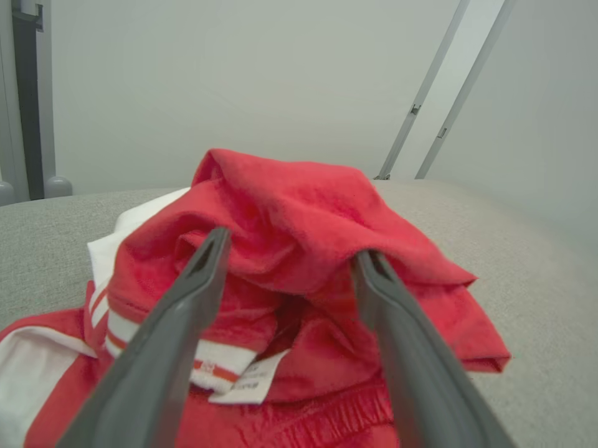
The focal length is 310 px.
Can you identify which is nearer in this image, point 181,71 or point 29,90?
point 29,90

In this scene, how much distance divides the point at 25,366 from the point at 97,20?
489 mm

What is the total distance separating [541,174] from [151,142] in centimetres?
100.8

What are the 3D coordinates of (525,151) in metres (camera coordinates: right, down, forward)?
(0.659, -0.212, 0.882)

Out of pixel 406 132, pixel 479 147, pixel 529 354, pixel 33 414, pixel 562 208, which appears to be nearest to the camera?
pixel 33 414

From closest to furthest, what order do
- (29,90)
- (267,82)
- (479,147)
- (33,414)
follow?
1. (33,414)
2. (29,90)
3. (267,82)
4. (479,147)

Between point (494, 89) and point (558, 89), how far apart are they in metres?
0.166

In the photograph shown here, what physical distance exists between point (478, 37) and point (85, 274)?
1.211 m

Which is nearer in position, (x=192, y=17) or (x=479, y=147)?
(x=192, y=17)

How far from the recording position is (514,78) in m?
0.881

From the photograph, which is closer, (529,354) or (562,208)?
(529,354)

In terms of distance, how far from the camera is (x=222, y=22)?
0.529m

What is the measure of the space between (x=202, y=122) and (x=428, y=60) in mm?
803

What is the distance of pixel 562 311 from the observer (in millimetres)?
362

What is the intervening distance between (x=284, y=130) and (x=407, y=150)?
0.622 m

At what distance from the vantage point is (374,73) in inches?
33.96

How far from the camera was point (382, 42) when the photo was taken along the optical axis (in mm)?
813

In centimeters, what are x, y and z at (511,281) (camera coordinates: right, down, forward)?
(26.7, 7.3, 38.5)

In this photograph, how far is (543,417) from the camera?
217mm

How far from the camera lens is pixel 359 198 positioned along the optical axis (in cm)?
12.5

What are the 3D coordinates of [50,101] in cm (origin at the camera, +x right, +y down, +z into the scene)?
(-37.0, -18.4, 43.2)

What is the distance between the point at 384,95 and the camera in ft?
3.123

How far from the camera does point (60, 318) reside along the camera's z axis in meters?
0.148
